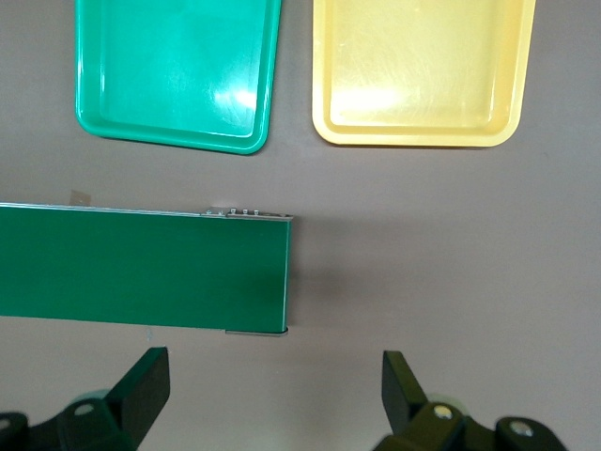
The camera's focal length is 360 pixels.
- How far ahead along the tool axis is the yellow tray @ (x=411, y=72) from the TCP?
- Close to 33.8cm.
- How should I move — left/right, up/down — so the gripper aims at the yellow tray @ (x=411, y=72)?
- 15.7cm to the right and 22.5cm up, roughly.
